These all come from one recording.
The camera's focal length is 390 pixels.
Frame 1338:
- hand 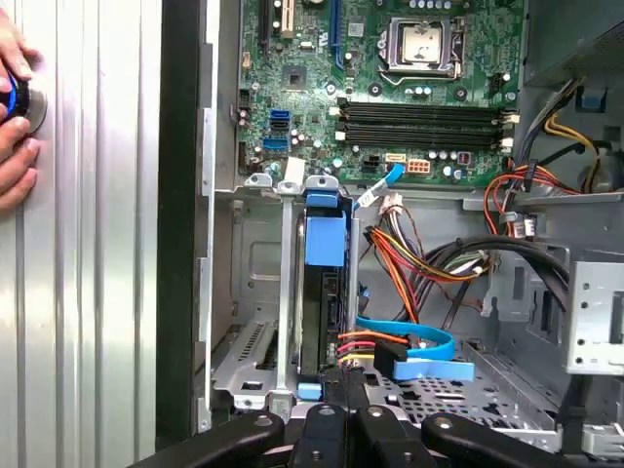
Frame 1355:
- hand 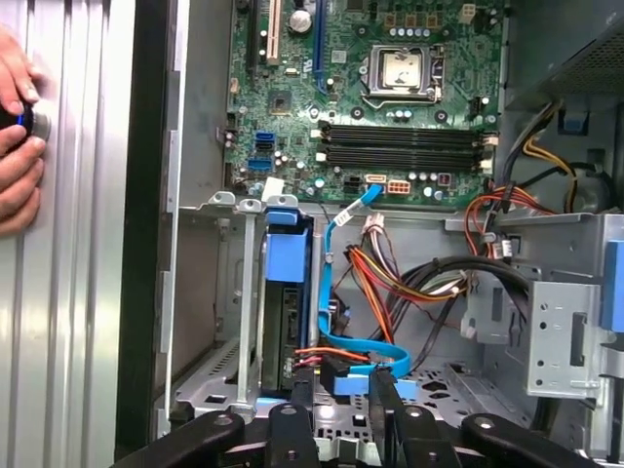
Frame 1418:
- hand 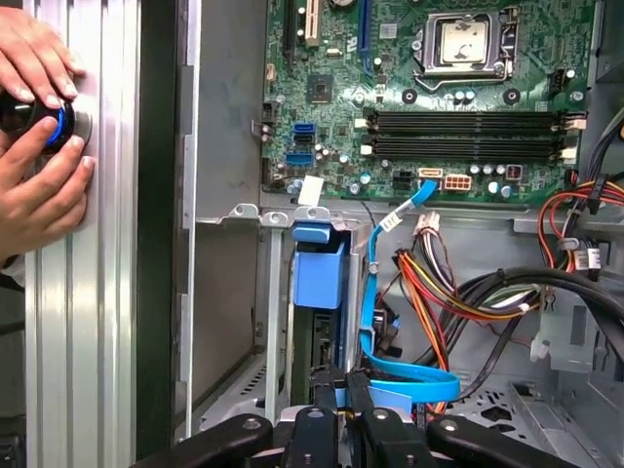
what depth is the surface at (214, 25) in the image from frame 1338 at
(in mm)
193 millimetres
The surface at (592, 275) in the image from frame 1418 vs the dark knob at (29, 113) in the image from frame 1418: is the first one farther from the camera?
No
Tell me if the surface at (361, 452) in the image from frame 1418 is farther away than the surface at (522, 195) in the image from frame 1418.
No
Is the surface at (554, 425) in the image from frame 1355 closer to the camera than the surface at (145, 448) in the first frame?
Yes
